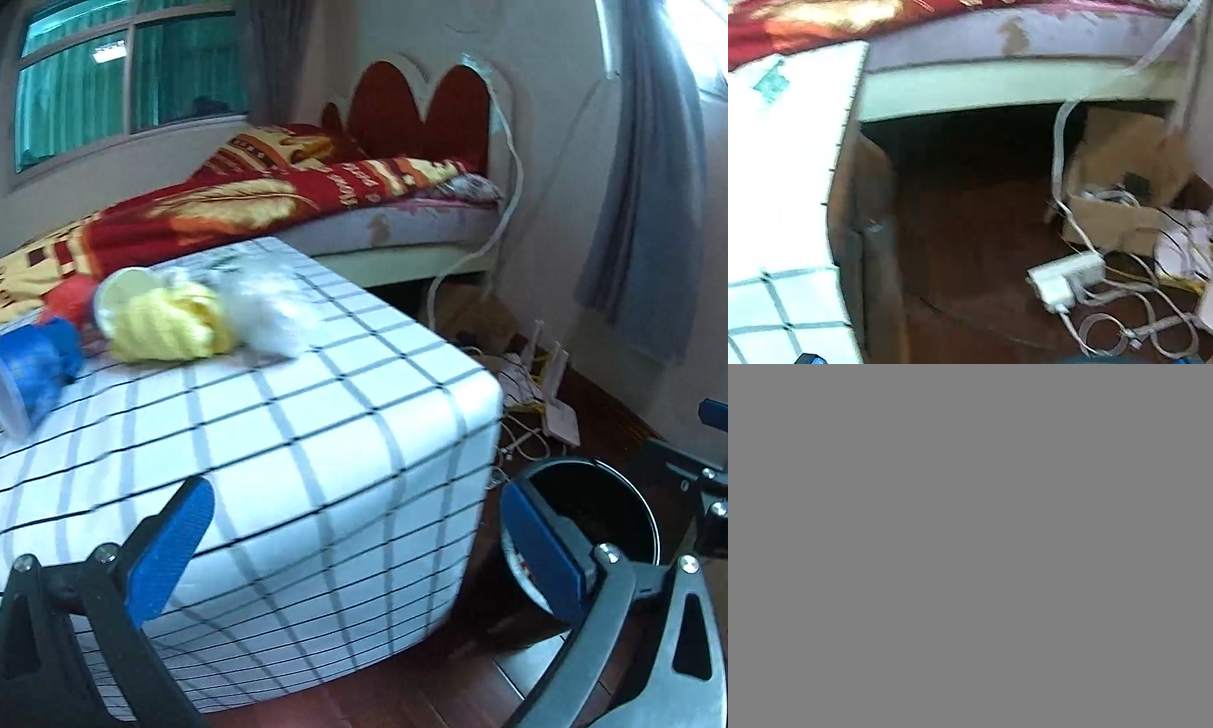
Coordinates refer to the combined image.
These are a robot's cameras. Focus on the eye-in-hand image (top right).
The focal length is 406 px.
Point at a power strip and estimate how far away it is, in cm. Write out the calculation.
Position in the image: (1066, 281)
Opposite edges: (1062, 258), (1078, 303)
Apparent size = √((1078 − 1062)² + (303 − 258)²) = 48 px
True size ≈ 8.7 cm
Depth = focal length × true size / apparent size = 406 × 8.7 / 48 = 73.6 cm
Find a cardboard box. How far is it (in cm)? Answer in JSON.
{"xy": [1126, 176], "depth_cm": 96.4}
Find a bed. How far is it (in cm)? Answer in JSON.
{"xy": [994, 50], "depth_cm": 70.9}
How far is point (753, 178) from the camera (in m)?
0.233
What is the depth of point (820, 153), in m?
0.250
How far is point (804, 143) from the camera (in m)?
0.268
